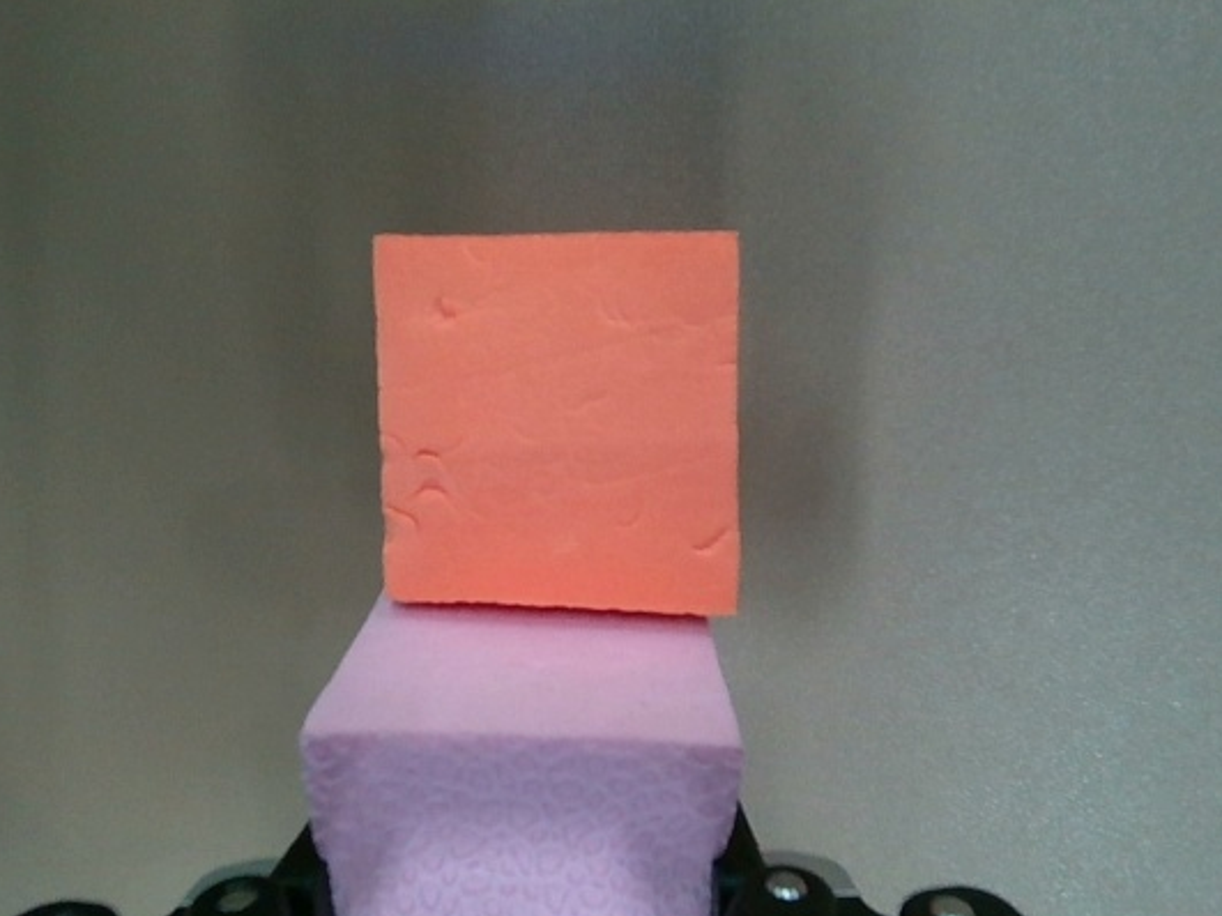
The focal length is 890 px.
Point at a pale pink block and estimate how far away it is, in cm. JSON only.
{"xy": [521, 838], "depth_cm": 12.5}
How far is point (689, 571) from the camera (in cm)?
14.9
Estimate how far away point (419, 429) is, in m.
0.154
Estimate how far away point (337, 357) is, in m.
0.223
